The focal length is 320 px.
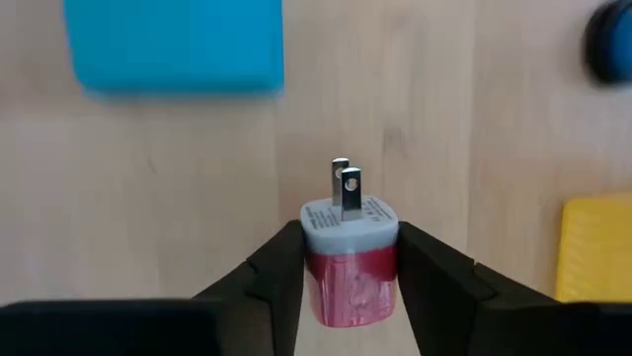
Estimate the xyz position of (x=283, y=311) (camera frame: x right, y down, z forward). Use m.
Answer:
(-0.007, 0.028, 0.070)

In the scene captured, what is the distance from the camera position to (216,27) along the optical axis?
0.105 m

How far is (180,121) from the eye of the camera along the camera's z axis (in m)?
0.120

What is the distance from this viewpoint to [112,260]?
11.9 centimetres

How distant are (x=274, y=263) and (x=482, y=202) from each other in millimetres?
133

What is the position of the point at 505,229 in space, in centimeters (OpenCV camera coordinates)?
(10.1, 2.6, 17.2)

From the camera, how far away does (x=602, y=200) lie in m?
0.181

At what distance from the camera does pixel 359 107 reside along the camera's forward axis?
0.460 ft

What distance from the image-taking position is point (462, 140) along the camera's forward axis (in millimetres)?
158

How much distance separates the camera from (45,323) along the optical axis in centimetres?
3.6

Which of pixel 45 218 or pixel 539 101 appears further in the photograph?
pixel 539 101

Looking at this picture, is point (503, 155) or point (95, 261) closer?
point (95, 261)

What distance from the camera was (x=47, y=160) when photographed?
10.9 centimetres

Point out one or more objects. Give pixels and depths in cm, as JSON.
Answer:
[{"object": "small red charger plug", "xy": [348, 267], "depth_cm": 9.5}]

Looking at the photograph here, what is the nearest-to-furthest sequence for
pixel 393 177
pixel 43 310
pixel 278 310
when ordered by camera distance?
1. pixel 43 310
2. pixel 278 310
3. pixel 393 177

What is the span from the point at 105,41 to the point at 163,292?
9.1cm

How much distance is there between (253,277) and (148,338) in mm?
31

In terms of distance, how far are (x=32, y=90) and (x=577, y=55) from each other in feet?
0.815
